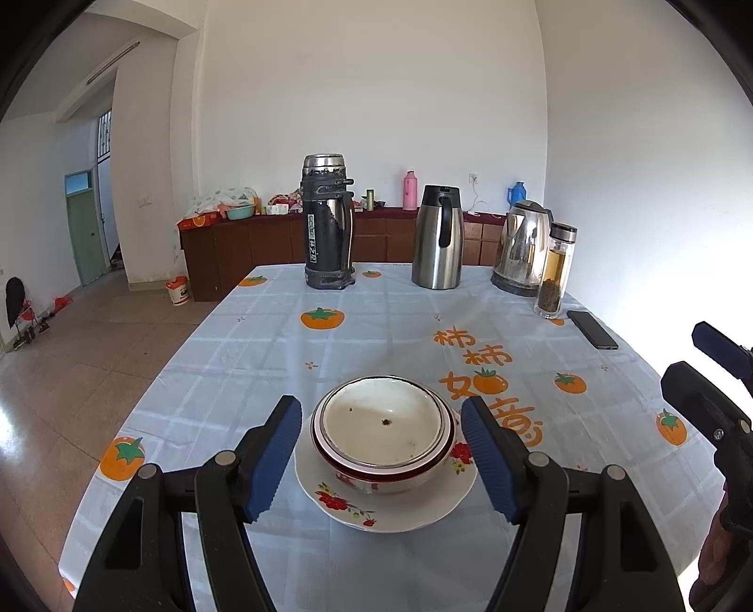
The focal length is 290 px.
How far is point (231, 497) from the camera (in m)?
0.061
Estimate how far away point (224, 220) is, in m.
2.247
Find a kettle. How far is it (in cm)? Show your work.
Pixel: (437, 247)
Opposite edges: (415, 235), (463, 239)
Apparent size = √((463 − 415)² + (239 − 235)²) = 48 px
Actual size ≈ 11.9 cm
Depth = focal length × actual size / apparent size = 290 × 11.9 / 48 = 71.9 cm
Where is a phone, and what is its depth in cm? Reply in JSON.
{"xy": [587, 324], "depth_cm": 55.2}
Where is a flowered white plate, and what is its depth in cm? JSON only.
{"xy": [393, 513], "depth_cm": 20.6}
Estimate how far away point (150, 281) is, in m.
2.823
